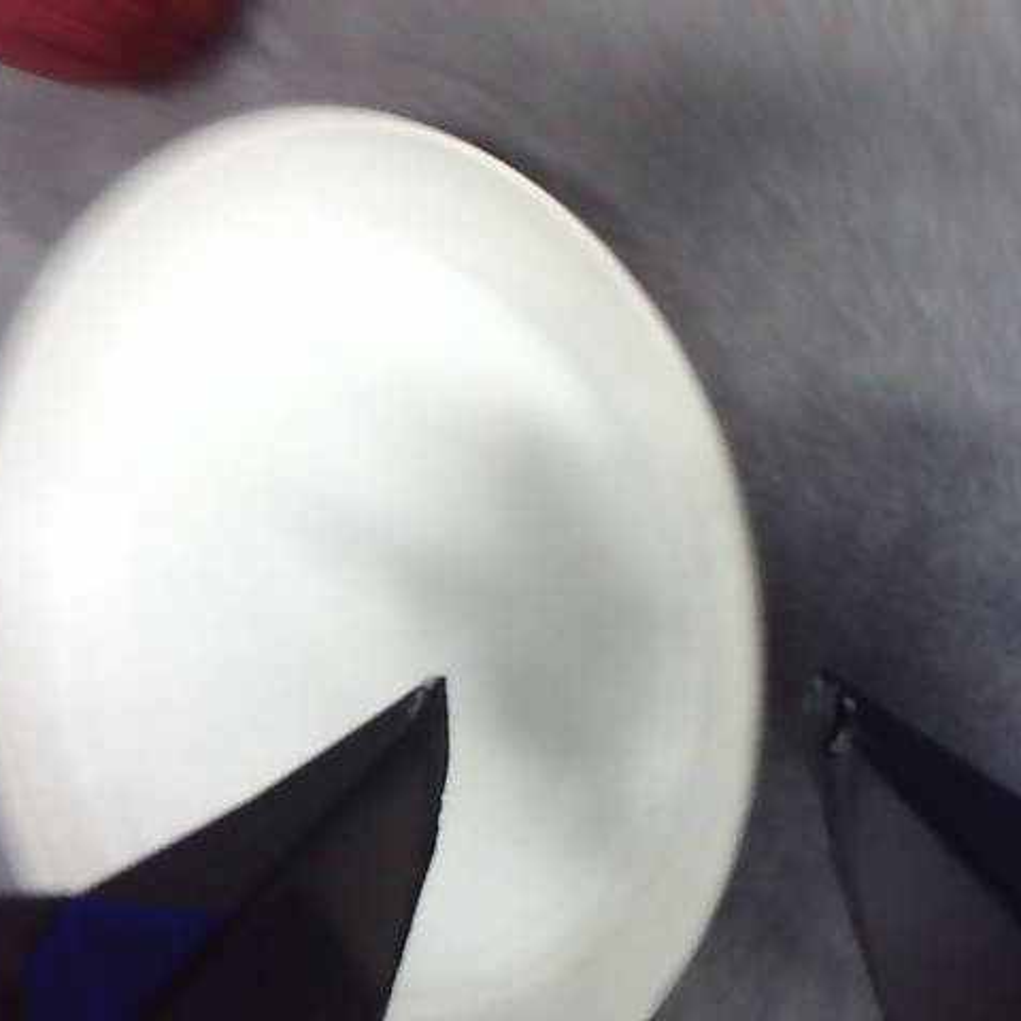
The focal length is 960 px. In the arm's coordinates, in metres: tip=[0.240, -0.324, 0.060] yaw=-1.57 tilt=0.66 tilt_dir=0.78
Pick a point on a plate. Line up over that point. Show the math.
Plate: at (320, 534)
Where the gripper would land: (721, 688)
Gap right in the image ≈ -0.097 m
Gap up in the image ≈ 0.030 m
Image right, in the arm's axes = (cos(yaw), sin(yaw)) = (cos(-1.57), sin(-1.57)) = (0.001, -1.000)
Image up, in the arm's axes = (-sin(yaw), cos(yaw)) = (1.000, 0.001)
Move = gap right × image right + gap up × image up = -0.097 × (0.001, -1.000) + 0.030 × (1.000, 0.001) = (0.030, 0.097) m
Target = tip + move = (0.240, -0.324) + (0.030, 0.097) = (0.270, -0.227) m
Distance to move = √(0.030² + 0.097²) = 0.102 m
Lined up before the move (within 0.02 m)? 0.102 ≥ 0.02, so no
